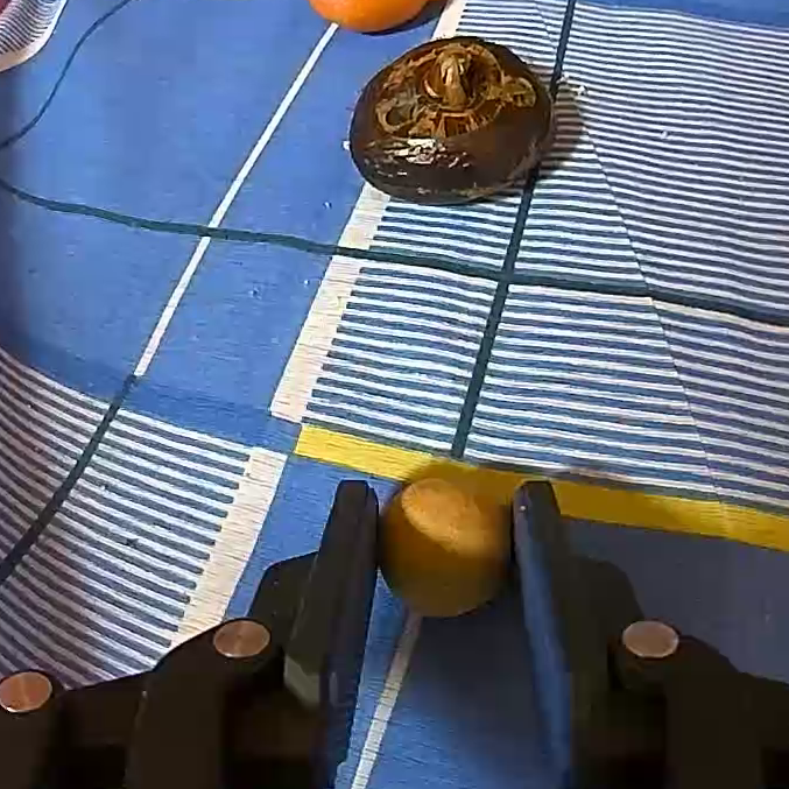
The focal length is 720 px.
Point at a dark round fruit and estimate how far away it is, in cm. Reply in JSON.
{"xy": [455, 120], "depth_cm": 15.5}
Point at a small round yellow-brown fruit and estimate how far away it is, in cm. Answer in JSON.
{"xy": [442, 536], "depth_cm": 10.9}
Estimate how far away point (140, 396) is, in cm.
15.1
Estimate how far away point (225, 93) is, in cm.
20.6
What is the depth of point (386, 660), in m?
0.11
